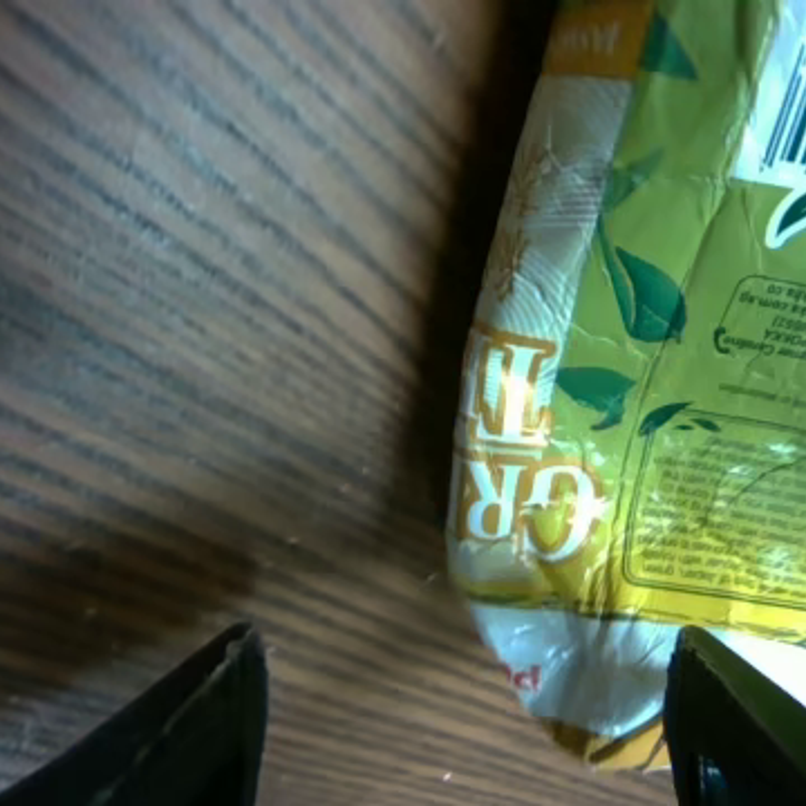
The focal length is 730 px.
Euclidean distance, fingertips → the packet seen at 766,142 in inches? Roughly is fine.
Around 3 inches.
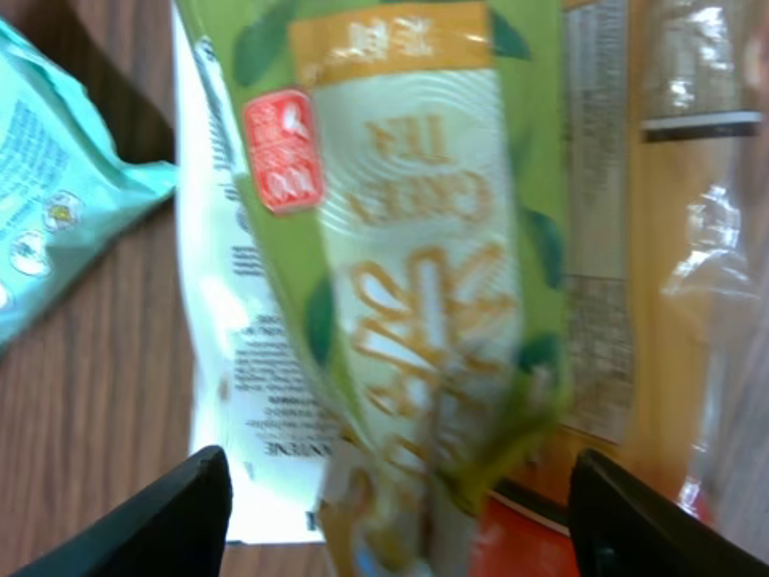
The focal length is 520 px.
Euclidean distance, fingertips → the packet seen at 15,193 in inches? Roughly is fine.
Around 5 inches.
